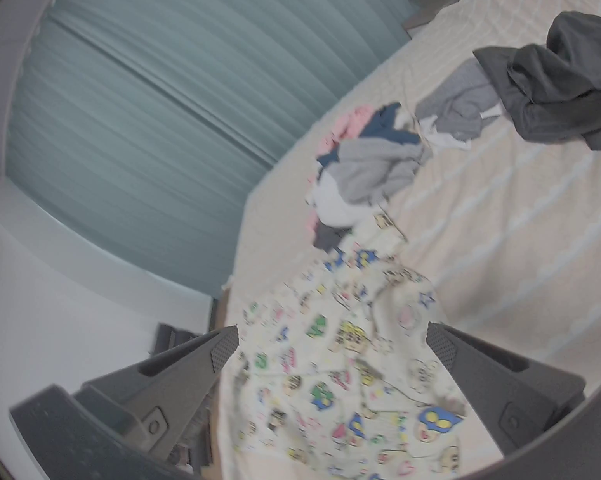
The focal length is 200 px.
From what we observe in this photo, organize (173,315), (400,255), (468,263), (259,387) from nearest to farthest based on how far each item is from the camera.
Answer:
(468,263) → (400,255) → (259,387) → (173,315)

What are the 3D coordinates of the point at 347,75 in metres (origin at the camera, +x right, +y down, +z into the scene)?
(0.272, -1.043, 1.015)

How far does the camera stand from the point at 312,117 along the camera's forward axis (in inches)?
46.20

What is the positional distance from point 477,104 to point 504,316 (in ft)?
1.206

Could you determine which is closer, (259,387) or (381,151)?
(381,151)

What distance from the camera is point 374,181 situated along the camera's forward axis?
1.202 feet

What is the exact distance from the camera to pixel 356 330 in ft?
0.967

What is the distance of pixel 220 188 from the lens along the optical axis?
56.30 inches

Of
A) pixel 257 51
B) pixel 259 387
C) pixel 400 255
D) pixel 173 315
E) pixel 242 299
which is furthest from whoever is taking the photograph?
pixel 173 315

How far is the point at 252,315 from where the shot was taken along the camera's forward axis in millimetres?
600

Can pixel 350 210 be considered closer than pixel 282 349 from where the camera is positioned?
Yes

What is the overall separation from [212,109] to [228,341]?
1.366 meters

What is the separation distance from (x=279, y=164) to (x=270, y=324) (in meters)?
0.918

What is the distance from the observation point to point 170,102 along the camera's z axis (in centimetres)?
97.3

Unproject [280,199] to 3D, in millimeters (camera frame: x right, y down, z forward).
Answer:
(-86, -168, 841)

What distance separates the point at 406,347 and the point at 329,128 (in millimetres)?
880

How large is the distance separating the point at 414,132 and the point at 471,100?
0.456 ft

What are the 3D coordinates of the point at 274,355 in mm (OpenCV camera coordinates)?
(-64, 265, 431)

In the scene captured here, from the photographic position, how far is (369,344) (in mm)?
275

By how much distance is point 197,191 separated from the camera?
1.415 m

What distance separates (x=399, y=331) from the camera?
0.812 ft

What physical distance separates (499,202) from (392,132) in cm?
24.9

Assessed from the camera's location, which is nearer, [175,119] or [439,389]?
[439,389]
